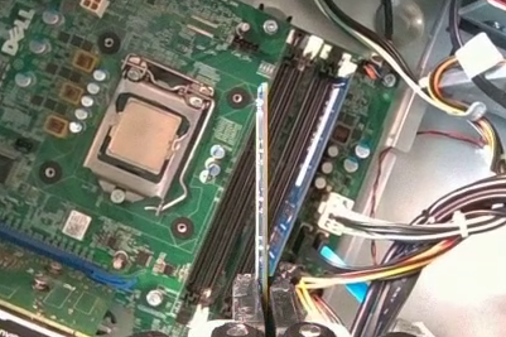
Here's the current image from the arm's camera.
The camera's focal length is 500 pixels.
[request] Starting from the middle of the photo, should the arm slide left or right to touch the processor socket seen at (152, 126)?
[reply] Left.
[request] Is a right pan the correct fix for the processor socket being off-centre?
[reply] No.
